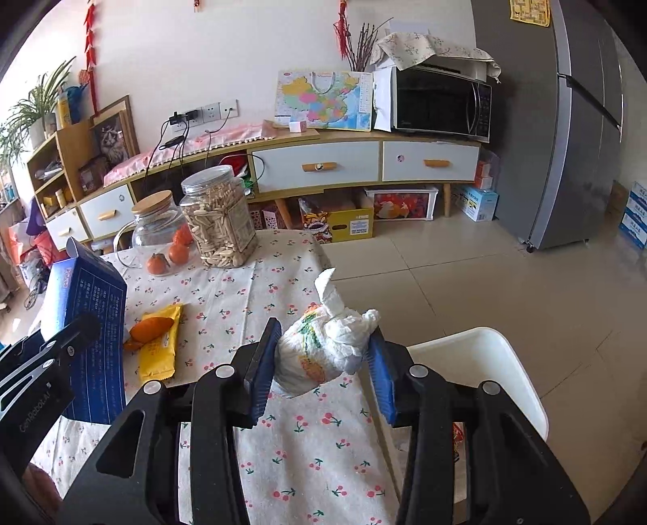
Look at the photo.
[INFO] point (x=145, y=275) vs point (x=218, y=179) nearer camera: point (x=218, y=179)
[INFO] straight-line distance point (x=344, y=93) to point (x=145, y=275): 98.7cm
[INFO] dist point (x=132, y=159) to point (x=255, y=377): 126.9cm
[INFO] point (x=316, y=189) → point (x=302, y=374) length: 90.4cm
